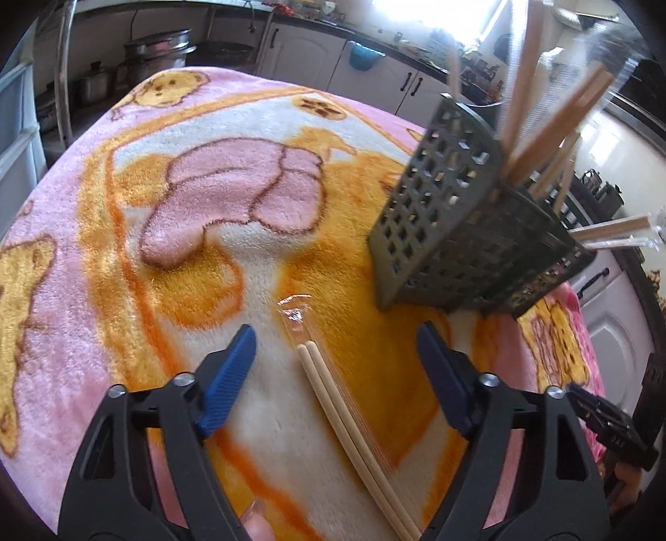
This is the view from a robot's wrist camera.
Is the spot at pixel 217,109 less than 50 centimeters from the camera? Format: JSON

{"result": true}

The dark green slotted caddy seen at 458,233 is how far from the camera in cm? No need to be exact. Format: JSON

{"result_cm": 11}

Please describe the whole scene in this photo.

A gripper reaches over a surface covered with a fuzzy pink, orange and white cloth with cartoon animals on it, where a pair of wooden chopsticks lies in a clear wrapper. A dark perforated caddy holding more wooden sticks stands to the right. Behind are kitchen cabinets, a cluttered counter and some metal pots, with bright light coming in at the top.

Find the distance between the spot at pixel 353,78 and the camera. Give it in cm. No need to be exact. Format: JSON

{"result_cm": 111}

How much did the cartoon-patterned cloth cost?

I can't tell its price from the photo.

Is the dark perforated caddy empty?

No, it has wooden sticks in it.

